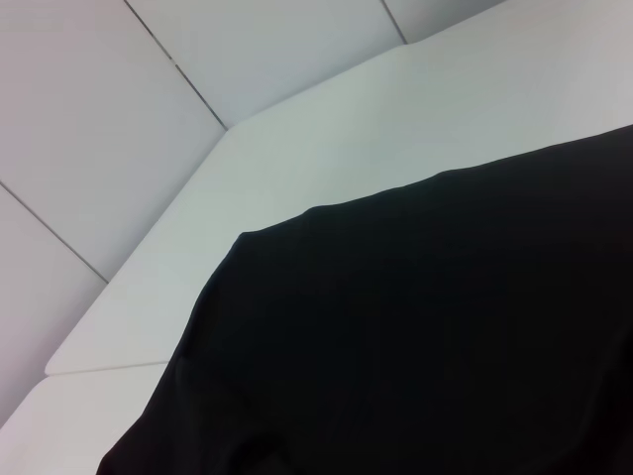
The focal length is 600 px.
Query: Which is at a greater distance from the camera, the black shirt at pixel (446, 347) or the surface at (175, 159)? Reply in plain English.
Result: Of the two, the black shirt at pixel (446, 347) and the surface at (175, 159), the farther is the surface at (175, 159).
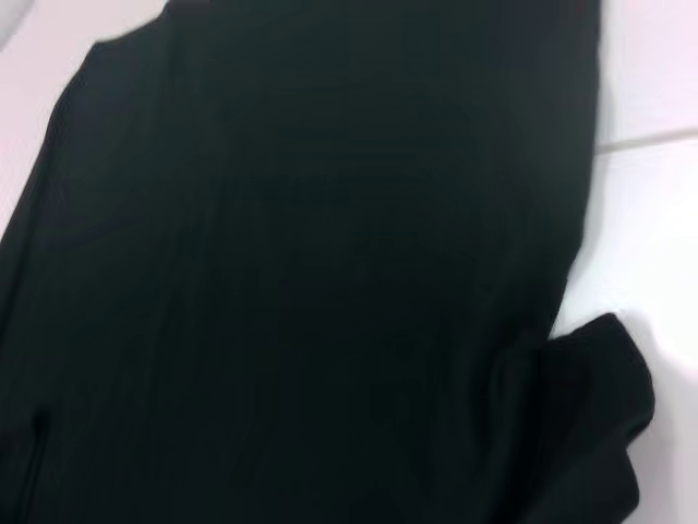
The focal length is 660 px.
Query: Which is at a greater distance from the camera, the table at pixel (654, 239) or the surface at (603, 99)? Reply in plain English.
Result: Of the two, the table at pixel (654, 239) and the surface at (603, 99), the farther is the surface at (603, 99).
